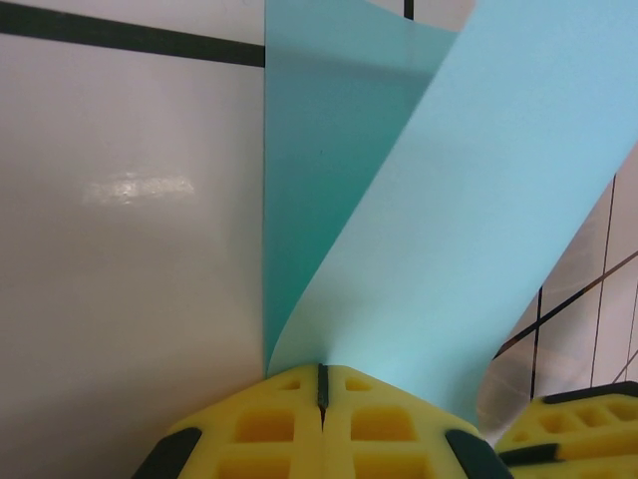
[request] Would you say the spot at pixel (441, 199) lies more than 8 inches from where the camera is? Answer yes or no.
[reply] no
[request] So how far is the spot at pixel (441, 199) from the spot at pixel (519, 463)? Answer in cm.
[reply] 8.8 centimeters
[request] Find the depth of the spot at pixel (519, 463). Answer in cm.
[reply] 12.4 centimeters
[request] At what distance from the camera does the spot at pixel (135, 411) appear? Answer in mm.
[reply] 69 millimeters
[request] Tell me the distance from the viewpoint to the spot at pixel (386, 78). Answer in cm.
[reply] 9.7 centimeters
